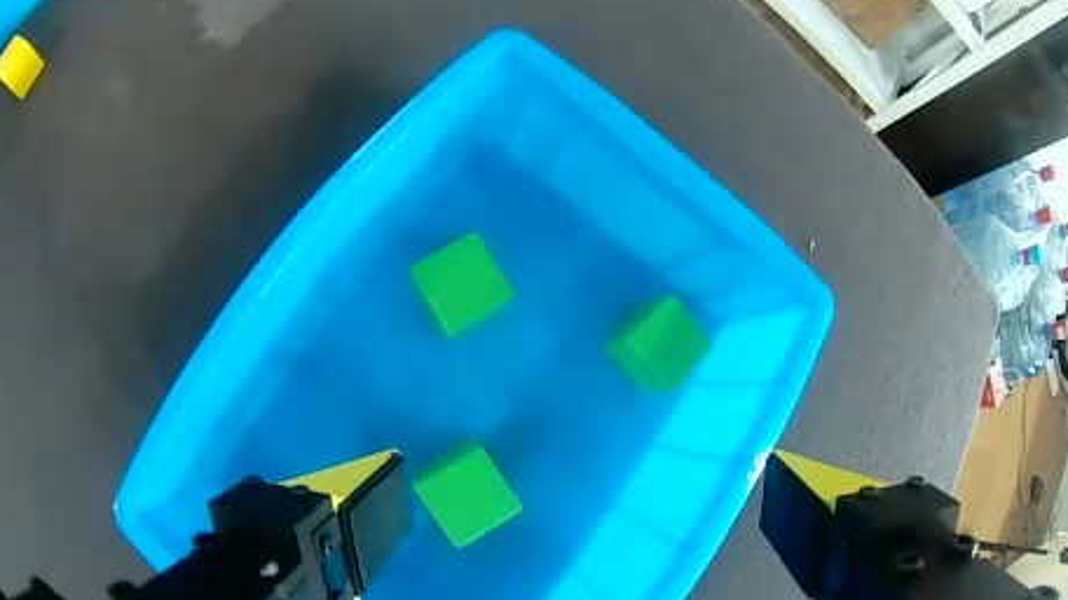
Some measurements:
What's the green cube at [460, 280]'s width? 2.8 centimeters or so.
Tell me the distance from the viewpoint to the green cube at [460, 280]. That's 17.4 centimeters.
